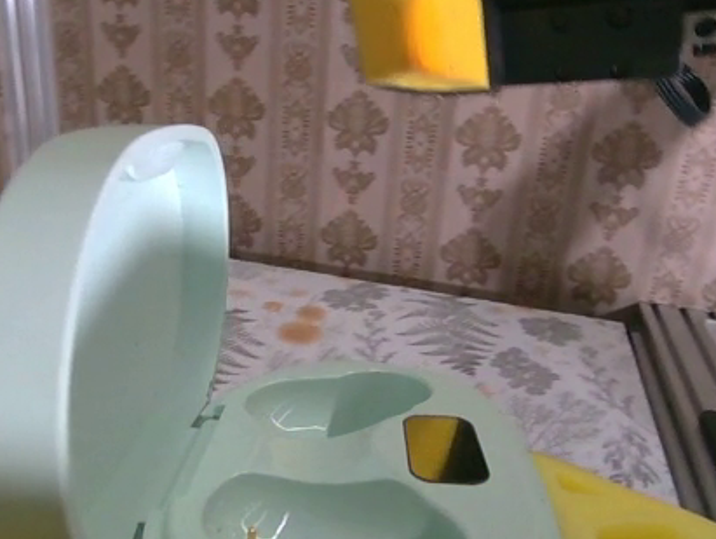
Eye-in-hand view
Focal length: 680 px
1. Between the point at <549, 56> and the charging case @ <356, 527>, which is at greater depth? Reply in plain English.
Out of the point at <549, 56> and the charging case @ <356, 527>, the one further from the camera is the point at <549, 56>.
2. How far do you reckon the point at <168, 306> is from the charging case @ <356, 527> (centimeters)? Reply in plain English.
The estimated distance from the charging case @ <356, 527> to the point at <168, 306> is 3.5 cm.
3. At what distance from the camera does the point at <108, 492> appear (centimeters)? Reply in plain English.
The distance between the lens and the point at <108, 492> is 6.1 cm.
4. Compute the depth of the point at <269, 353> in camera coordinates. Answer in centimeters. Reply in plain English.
Along the camera's viewing axis, the point at <269, 353> is 59.1 cm out.
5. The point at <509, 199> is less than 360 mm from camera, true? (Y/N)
N
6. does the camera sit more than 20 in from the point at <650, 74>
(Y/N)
N
